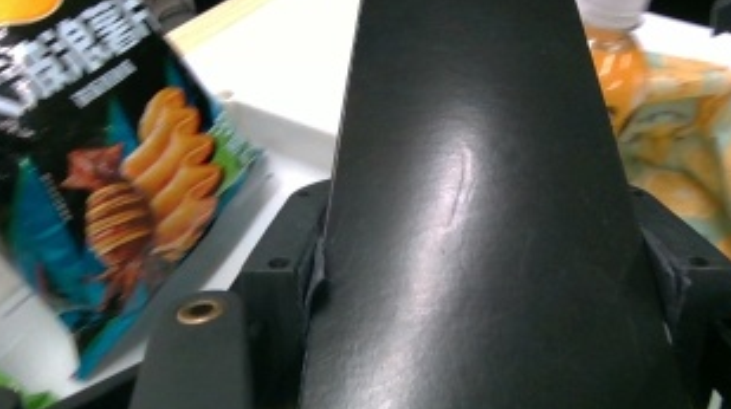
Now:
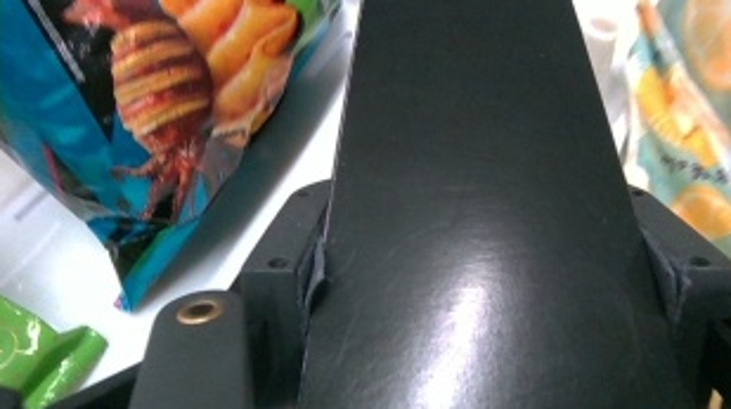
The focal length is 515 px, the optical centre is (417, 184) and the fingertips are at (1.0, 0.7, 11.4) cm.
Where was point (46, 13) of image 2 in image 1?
[54, 183]
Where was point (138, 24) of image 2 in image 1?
[107, 186]
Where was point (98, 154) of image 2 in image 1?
[72, 267]
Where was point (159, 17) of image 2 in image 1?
[121, 180]
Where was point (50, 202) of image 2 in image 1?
[31, 304]
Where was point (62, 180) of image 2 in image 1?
[47, 284]
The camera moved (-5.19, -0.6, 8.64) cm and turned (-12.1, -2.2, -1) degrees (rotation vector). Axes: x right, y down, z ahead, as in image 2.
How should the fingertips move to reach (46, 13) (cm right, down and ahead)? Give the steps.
Same point in image 1: (54, 183)
Lens distortion: small
Corrected for the turn = (54, 183) rotated by (12.1, 2.2, 1) degrees = (76, 68)
Shift in y = 68 - 13 = 55 px
Pixels from centre = 68 - 184 = -116 px
Depth = (focal length × move down - pixels from centre × move ahead) / shift = (515 × (-0.6) - (-116) × 8.64) / 55 = (-309 - (-1002.24)) / 55 = 693.24 / 55 = 12.6 cm
Right of the camera ≈ -9.2 cm
Down from the camera ≈ -4.3 cm
Offset = (right, down, depth) - fingertips = (-9.2, -4.3, 12.6) - (1.0, 0.7, 11.4) = (-10.2, -5.0, 1.2) cm
Between the fingers? no
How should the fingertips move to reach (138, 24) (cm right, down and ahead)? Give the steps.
Same point in image 1: (107, 186)
Lens distortion: small
Corrected for the turn = (107, 186) rotated by (12.1, 2.2, 1) degrees = (128, 72)
Shift in y = 72 - 24 = 48 px
Pixels from centre = 72 - 184 = -112 px
Depth = (focal length × move down - pixels from centre × move ahead) / shift = (515 × (-0.6) - (-112) × 8.64) / 48 = (-309 - (-967.68)) / 48 = 658.68 / 48 = 13.7 cm
Right of the camera = (x - centre x) × depth / focal length = (138 - 417) × 13.7 / 515 = -7.4 cm
Down from the camera = (y - centre y) × depth / focal length = (24 - 184) × 13.7 / 515 = -4.3 cm
Offset = (right, down, depth) - fingertips = (-7.4, -4.3, 13.7) - (1.0, 0.7, 11.4) = (-8.4, -5.0, 2.3) cm
Between the fingers? no
